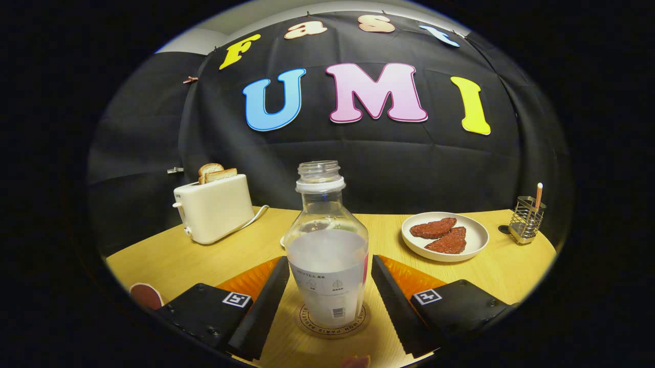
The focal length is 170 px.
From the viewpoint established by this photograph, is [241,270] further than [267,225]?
No

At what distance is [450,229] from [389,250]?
0.154 metres

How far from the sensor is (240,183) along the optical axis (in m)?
0.427

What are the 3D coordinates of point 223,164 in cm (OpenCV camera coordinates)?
(-53.7, -14.8, 70.4)

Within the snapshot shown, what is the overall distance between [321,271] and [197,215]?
36.5 centimetres

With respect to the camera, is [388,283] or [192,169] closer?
[388,283]

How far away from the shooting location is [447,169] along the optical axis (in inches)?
18.94

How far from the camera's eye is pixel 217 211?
0.344m

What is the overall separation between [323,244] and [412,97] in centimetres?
60.7

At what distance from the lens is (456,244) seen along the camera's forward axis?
0.236 m

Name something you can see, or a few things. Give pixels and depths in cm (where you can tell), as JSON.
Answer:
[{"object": "matt wood-grain desk", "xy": [169, 260]}, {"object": "rack", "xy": [527, 220]}, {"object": "clear plastic bottle", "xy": [327, 245]}, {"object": "toaster", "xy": [214, 208], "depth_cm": 33.6}]

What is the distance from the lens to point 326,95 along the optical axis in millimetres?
517

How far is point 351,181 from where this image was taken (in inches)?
22.63

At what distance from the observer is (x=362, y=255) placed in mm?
105

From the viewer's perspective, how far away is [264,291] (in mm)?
83

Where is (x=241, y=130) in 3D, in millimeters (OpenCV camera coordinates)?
(-406, -314, 634)

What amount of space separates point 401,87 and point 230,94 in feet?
2.630

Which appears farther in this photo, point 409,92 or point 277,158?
point 277,158
